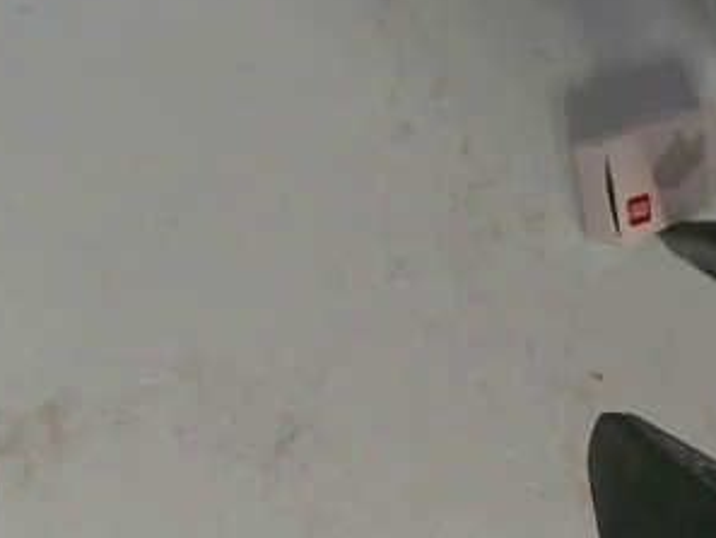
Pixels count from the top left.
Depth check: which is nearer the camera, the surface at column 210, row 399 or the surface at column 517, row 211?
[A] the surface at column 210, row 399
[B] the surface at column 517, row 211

A

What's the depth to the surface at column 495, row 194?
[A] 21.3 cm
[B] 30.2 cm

B

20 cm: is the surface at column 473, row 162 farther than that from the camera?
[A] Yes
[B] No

A

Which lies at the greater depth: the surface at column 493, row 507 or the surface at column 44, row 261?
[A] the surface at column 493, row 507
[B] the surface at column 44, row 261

A

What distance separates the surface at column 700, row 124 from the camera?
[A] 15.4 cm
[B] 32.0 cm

B

